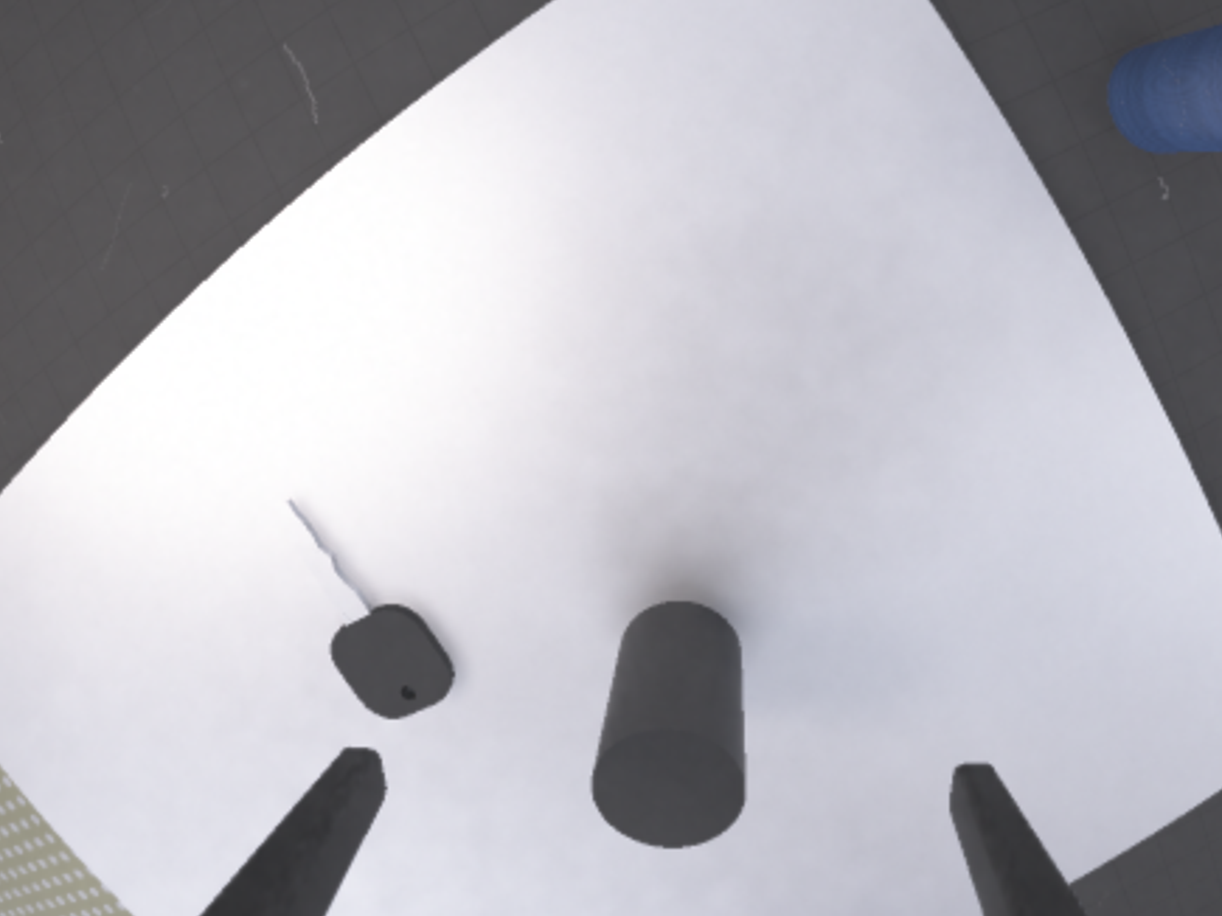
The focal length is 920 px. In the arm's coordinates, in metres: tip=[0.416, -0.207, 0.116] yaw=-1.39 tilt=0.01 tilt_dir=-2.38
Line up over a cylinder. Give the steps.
Cylinder: pixel (672, 729)
Going straight down, the gripper lands at: (667, 732)
Error right in the picture ~ 0.001 m
Error up in the picture ~ 0.000 m
Picture right, in the arm's axes = (cos(yaw), sin(yaw)) = (cos(-1.39), sin(-1.39)) = (0.180, -0.984)
Picture up, in the arm's axes = (-sin(yaw), cos(yaw)) = (0.984, 0.180)
Move = error right * picture right + error up * picture up = 0.001 * (0.180, -0.984) + 0.000 * (0.984, 0.180) = (0.000, -0.001) m
New position = tip + move = (0.416, -0.207) + (0.000, -0.001) = (0.416, -0.208) m
Distance to move = sqrt(0.000**2 + (-0.001)**2) = 0.001 m
Lined up to begin with (within 0.02 m)? 0.001 < 0.02, so yes
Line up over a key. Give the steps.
Key: pixel (375, 636)
Going straight down, the gripper lands at: (667, 732)
Error right in the picture ~ -0.071 m
Error up in the picture ~ -0.010 m, ignoring height (the point only appears above the landing spot because of the viewpoint)
Picture right, in the arm's axes = (cos(yaw), sin(yaw)) = (cos(-1.39), sin(-1.39)) = (0.180, -0.984)
Picture up, in the arm's axes = (-sin(yaw), cos(yaw)) = (0.984, 0.180)
Move = error right * picture right + error up * picture up = -0.071 * (0.180, -0.984) + (-0.010) * (0.984, 0.180) = (-0.023, 0.068) m
New position = tip + move = (0.416, -0.207) + (-0.023, 0.068) = (0.393, -0.139) m
Distance to move = sqrt((-0.023)**2 + 0.068**2) = 0.072 m
Lined up to begin with (within 0.02 m)? 0.072 >= 0.02, so no
